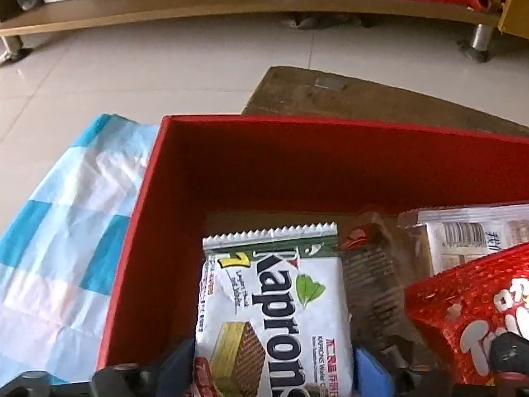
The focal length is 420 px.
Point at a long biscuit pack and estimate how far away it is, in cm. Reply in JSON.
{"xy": [274, 367], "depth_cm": 14.4}
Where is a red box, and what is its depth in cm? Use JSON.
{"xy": [209, 165], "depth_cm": 23.2}
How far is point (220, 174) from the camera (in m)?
0.237
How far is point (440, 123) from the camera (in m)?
0.333
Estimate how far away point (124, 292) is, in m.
0.160
